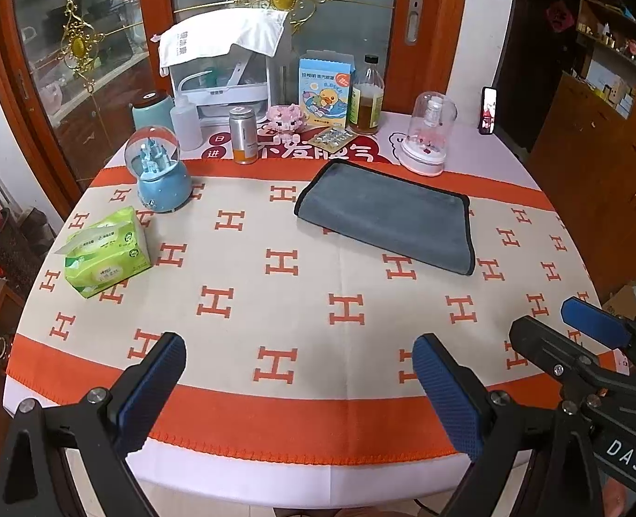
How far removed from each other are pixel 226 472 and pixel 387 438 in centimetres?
18.2

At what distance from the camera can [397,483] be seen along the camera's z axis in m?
0.238

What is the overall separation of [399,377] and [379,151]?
48.5 centimetres

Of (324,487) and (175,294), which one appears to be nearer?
(324,487)

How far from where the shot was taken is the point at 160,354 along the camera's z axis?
0.089 m

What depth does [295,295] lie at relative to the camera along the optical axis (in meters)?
0.377

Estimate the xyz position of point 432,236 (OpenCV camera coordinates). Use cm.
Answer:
(18.5, -3.5, 43.6)

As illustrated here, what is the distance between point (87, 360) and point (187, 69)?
0.652m

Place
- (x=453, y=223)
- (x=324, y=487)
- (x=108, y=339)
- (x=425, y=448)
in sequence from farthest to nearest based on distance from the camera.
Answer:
(x=453, y=223) > (x=108, y=339) > (x=425, y=448) > (x=324, y=487)

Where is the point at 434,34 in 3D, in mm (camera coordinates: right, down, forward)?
(341, -618, 566)

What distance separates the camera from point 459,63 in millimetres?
618

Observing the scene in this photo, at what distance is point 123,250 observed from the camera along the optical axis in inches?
13.08

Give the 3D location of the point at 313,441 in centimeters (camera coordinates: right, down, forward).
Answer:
(-0.1, 19.9, 26.8)

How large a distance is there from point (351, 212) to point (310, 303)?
16.9 cm

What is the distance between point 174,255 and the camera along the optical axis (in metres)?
0.402

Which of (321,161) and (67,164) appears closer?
(321,161)

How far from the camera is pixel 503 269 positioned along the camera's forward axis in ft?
1.401

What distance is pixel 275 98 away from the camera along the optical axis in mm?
622

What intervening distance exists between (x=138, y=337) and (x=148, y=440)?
0.140 metres

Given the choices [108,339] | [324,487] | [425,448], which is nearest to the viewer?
[324,487]

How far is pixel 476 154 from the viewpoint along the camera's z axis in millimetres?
658

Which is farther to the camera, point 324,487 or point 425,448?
point 425,448

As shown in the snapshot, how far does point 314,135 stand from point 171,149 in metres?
0.349
